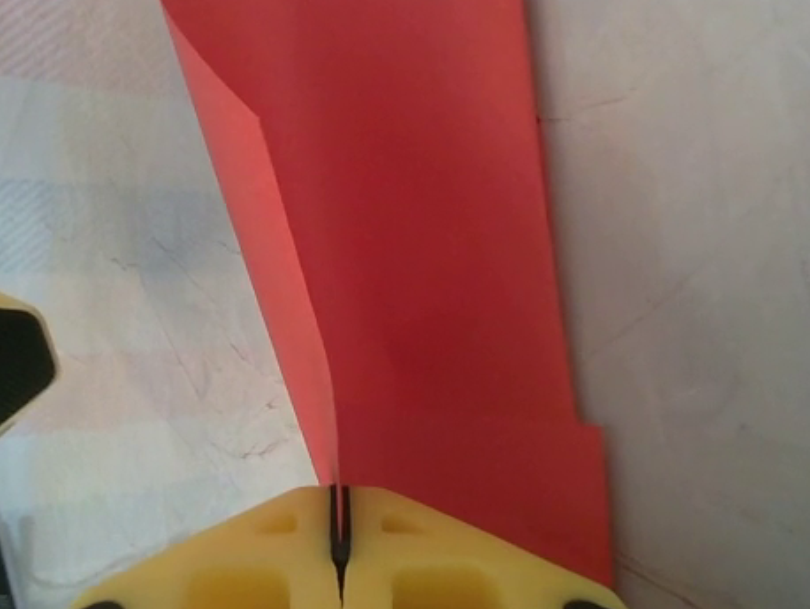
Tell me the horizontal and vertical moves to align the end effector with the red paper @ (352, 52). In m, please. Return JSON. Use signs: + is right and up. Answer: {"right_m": 0.002, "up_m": 0.053}
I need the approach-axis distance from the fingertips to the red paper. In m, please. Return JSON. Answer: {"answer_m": 0.052}
